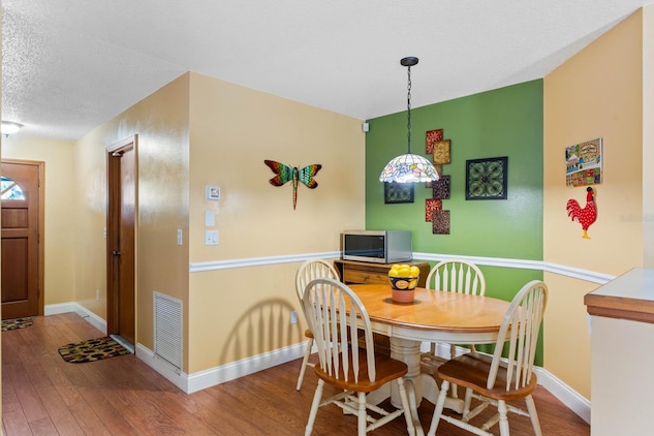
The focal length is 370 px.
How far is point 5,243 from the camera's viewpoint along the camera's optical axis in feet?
14.8

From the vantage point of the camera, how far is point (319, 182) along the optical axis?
11.8 ft

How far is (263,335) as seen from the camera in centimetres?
311

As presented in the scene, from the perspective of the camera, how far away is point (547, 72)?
2720 mm

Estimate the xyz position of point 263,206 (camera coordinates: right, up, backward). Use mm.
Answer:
(-532, 100, -3138)

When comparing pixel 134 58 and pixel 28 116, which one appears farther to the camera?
pixel 28 116

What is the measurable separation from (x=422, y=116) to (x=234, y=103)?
5.77 feet

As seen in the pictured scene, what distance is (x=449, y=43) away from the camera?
2.28 m

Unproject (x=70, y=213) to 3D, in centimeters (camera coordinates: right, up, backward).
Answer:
(-345, 6, -500)

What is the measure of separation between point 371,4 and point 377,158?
7.09ft

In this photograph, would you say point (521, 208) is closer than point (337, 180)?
Yes

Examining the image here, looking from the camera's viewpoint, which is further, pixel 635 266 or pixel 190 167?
pixel 190 167

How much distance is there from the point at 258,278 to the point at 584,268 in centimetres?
232

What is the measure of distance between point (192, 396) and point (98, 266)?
2.41 meters

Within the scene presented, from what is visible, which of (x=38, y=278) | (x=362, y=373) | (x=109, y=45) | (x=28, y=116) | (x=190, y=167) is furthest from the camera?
(x=38, y=278)

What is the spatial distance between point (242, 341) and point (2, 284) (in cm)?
355

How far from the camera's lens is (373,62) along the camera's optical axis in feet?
8.39

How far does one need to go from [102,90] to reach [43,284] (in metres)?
3.14

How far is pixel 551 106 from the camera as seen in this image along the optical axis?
272 centimetres

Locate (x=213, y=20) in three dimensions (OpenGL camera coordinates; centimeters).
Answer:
(-61, 106, -199)

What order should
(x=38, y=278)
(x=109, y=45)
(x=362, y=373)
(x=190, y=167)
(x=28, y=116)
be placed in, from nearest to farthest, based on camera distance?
(x=362, y=373) → (x=109, y=45) → (x=190, y=167) → (x=28, y=116) → (x=38, y=278)

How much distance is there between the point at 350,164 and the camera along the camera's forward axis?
12.9 feet

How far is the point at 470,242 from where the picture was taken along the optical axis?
3248 millimetres
